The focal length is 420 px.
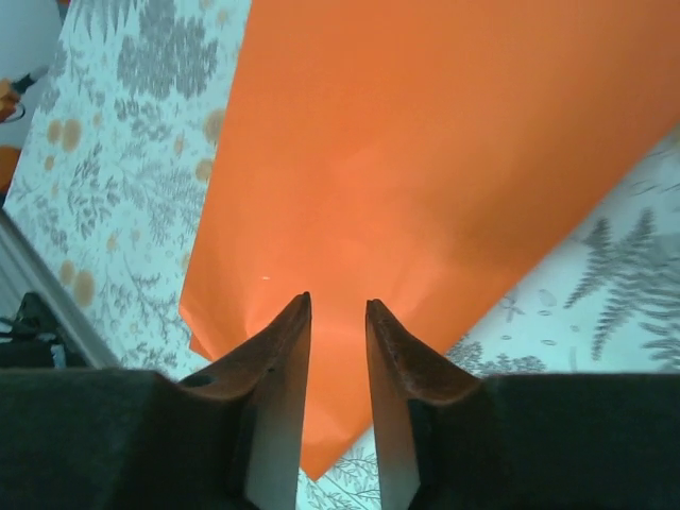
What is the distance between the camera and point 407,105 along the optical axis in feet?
0.70

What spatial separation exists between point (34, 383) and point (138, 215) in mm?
412

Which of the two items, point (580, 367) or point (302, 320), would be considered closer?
point (302, 320)

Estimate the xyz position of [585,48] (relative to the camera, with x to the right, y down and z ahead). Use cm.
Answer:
(10.7, -9.0, 18.2)

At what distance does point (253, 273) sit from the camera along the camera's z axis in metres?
0.26

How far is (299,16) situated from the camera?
0.817 ft

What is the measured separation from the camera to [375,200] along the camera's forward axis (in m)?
0.23

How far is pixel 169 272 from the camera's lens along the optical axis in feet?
1.24

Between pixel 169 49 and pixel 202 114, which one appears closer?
pixel 202 114

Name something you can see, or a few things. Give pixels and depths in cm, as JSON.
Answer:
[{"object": "paper", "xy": [425, 159], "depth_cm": 20.9}, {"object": "table", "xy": [128, 139], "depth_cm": 42.2}]

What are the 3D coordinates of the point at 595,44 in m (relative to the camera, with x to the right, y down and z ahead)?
(0.111, -0.091, 0.181)

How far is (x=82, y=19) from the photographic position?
482 mm

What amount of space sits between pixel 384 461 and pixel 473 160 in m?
0.15

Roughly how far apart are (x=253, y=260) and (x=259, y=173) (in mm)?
54

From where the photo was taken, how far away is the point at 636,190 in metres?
0.20

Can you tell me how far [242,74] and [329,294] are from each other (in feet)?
0.49

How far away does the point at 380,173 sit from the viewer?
22.3 centimetres
